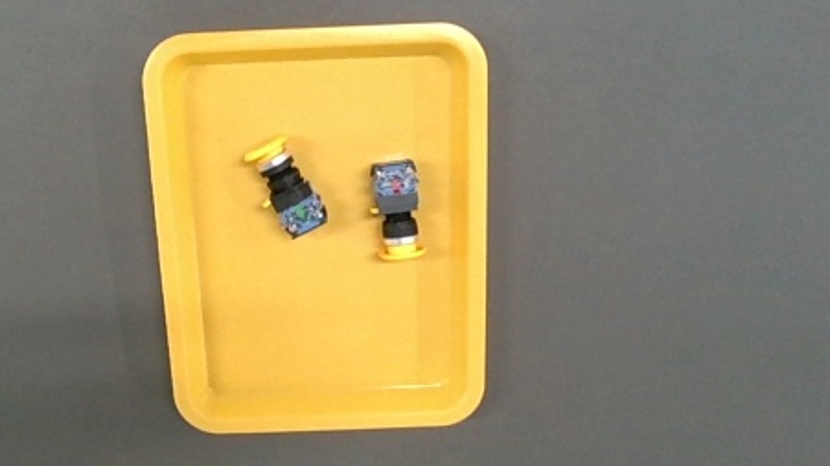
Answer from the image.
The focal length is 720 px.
How wide must the gripper open to fit around the yellow tray? [cm] 26.5
